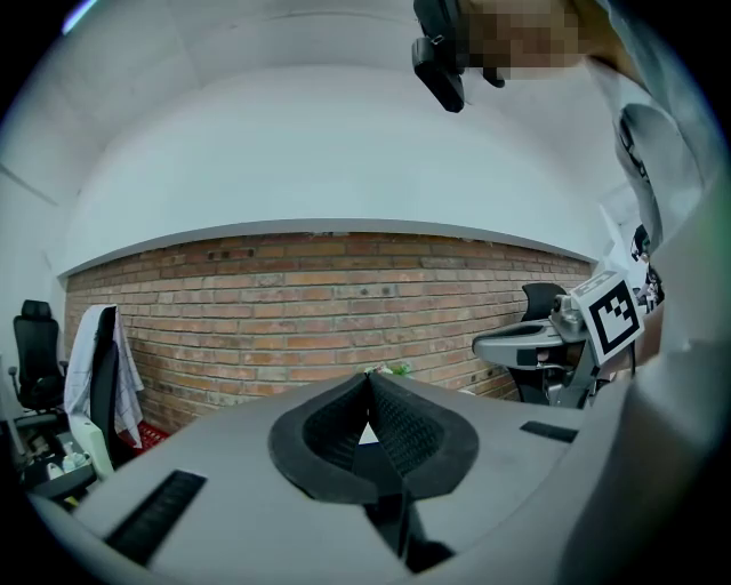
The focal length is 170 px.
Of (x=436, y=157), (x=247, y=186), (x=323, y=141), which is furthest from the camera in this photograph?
(x=436, y=157)

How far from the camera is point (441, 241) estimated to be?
2.526ft

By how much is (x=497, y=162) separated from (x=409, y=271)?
37.37 inches

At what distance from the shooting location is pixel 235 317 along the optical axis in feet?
1.894

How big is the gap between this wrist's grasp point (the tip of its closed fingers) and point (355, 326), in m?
0.541

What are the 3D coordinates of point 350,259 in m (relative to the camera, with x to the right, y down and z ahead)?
(-0.068, -0.122, 0.684)

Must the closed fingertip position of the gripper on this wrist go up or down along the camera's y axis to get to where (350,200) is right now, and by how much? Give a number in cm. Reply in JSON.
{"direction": "up", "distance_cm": 37.2}

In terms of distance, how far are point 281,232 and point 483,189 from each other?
961 mm

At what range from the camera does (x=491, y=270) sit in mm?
797

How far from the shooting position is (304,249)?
66.3 centimetres

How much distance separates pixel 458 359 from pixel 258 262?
3.097ft

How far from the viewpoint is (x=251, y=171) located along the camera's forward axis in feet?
1.752

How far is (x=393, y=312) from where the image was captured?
674 millimetres

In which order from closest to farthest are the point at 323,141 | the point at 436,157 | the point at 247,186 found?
1. the point at 247,186
2. the point at 323,141
3. the point at 436,157

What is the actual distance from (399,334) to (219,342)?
0.723 metres

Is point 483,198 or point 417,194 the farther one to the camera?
point 483,198

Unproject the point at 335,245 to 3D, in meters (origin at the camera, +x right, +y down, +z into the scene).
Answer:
(-0.130, -0.185, 0.685)

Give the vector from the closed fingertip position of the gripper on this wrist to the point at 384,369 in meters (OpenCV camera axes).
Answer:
(0.052, 0.223, 0.456)

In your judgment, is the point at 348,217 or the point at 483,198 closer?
the point at 348,217

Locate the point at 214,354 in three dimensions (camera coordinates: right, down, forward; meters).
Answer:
(-0.617, 0.261, 0.537)

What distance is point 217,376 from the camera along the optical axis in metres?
0.524

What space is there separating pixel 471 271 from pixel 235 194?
1.076m

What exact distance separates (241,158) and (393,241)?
77.5cm

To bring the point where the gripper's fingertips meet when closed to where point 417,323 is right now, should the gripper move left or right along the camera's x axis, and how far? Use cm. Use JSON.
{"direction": "right", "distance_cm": 19.8}

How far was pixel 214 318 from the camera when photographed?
0.561 metres

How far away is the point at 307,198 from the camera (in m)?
0.547

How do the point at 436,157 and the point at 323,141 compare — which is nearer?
the point at 323,141
